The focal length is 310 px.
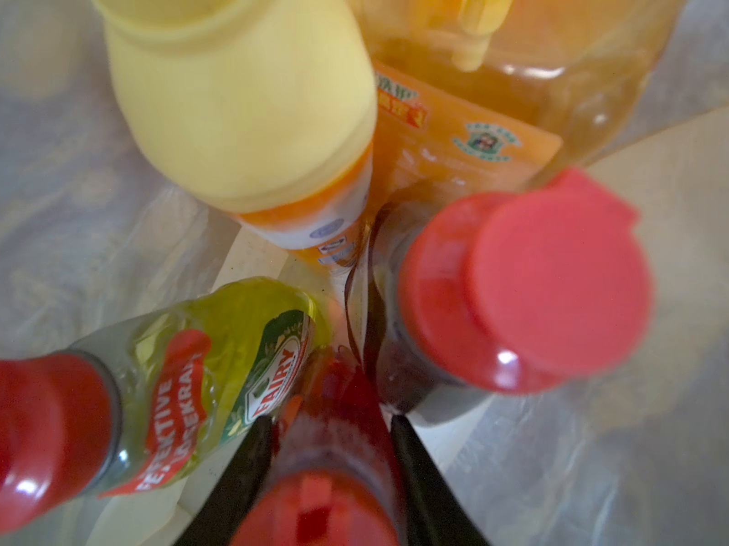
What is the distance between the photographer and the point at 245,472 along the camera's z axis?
7.0cm

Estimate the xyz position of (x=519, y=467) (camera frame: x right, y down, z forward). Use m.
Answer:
(0.075, 0.089, 0.164)

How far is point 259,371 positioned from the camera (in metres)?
0.113

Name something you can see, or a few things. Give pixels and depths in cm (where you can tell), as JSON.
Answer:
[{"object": "orange yellow-capped bottle", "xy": [242, 103], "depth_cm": 5.0}, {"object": "amber pump bottle", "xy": [518, 71], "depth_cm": 6.8}, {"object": "green bottle", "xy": [224, 340], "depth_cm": 9.9}, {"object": "dark-red dish soap bottle", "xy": [329, 472]}]

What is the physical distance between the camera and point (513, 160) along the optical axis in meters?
0.081

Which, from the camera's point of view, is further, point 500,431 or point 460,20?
point 500,431

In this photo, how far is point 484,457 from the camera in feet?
0.583

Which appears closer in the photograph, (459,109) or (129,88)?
(129,88)

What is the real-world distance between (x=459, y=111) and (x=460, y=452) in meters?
0.174

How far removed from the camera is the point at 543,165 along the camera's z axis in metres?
0.081

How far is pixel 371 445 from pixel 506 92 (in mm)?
82

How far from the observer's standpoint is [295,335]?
14.0 centimetres

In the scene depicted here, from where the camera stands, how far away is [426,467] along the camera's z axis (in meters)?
0.076

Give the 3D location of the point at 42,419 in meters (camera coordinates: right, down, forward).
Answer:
(-0.059, 0.025, 0.050)

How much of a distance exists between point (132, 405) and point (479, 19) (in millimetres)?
109

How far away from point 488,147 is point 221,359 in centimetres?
9.7

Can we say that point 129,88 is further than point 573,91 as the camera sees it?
No

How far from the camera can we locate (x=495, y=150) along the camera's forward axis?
7.9 centimetres
